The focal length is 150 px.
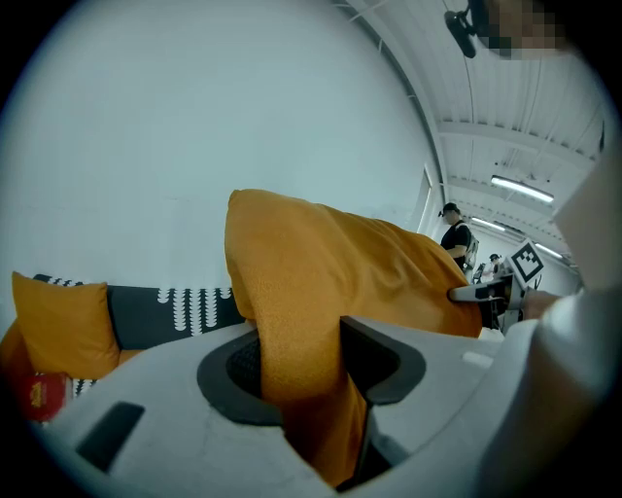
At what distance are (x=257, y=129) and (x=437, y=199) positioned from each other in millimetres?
4955

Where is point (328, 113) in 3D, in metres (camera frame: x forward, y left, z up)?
(0.657, -0.098, 0.752)

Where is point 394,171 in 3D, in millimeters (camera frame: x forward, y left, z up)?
(1225, -809, 728)

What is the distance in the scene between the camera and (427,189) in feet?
9.196

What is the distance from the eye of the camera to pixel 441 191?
320.3 cm

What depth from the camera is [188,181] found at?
0.426 meters

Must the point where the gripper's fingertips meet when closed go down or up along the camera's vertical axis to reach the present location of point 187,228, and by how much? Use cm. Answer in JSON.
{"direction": "up", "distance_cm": 12.6}

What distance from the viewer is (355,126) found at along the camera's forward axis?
79.5 centimetres

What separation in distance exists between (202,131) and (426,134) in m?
2.781

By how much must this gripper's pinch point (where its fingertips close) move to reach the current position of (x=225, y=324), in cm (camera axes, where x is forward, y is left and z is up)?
(47.0, 40.0, -30.8)

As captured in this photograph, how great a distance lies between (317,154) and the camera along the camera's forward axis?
0.712m

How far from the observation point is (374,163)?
1.016m

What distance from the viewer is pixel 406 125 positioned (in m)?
1.176

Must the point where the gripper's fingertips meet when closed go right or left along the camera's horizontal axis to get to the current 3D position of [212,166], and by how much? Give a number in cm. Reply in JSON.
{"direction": "left", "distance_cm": 38.6}

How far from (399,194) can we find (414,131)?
89.9 centimetres

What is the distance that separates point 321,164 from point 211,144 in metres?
0.544

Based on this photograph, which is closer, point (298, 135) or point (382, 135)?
point (298, 135)

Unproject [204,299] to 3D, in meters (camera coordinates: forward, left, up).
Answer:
(0.537, 0.460, -0.228)

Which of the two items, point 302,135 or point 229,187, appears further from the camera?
point 302,135

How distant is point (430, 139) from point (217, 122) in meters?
2.936

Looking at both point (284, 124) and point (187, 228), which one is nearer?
point (187, 228)

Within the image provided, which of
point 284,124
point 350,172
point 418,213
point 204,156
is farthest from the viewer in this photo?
point 418,213

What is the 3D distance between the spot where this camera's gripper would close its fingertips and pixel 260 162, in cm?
65.8

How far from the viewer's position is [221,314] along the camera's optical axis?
1.874ft

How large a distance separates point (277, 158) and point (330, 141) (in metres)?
0.357

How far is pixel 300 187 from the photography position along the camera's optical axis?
28.41 inches

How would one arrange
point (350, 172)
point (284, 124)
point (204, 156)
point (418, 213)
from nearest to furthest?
point (204, 156) < point (284, 124) < point (350, 172) < point (418, 213)
